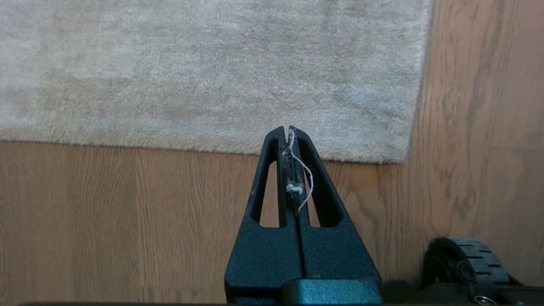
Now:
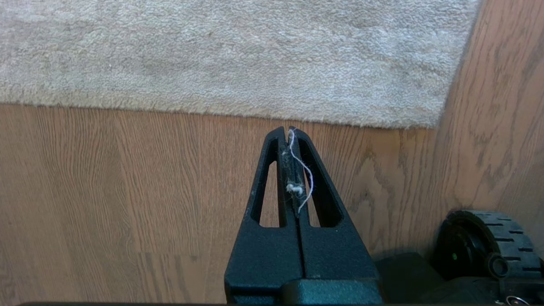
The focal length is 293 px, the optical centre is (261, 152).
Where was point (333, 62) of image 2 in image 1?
[317, 109]
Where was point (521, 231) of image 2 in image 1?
[489, 250]
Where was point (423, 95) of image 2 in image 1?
[390, 135]
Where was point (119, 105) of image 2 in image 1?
[141, 144]
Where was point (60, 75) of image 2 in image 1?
[97, 119]
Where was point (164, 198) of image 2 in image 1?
[171, 229]
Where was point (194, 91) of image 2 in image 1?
[205, 132]
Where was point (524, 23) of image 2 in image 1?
[459, 82]
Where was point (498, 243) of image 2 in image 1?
[470, 260]
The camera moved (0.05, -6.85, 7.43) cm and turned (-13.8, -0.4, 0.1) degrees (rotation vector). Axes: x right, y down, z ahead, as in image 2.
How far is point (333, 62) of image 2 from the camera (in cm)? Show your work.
In image 1: (317, 109)
Lens distortion: small
Corrected for the turn = (317, 109) rotated by (13.8, 0.4, -0.1) degrees = (323, 33)
Parallax in y = 33 - 62 = -29 px
Pixels from centre = 33 - 152 = -119 px
Depth = (focal length * move down - pixels from centre * move ahead) / parallax = (293 * (-6.85) - (-119) * 7.43) / (-29) = (-2007.05 - (-884.17)) / (-29) = -1122.88 / (-29) = 38.7 cm
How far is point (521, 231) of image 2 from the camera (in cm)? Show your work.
In image 1: (489, 250)
Lens distortion: small
Corrected for the turn = (489, 250) rotated by (13.8, 0.4, -0.1) degrees = (481, 176)
Parallax in y = 176 - 231 = -55 px
Pixels from centre = 176 - 152 = 24 px
Depth = (focal length * move down - pixels from centre * move ahead) / parallax = (293 * (-6.85) - 24 * 7.43) / (-55) = (-2007.05 - 178.32) / (-55) = -2185.37 / (-55) = 39.7 cm
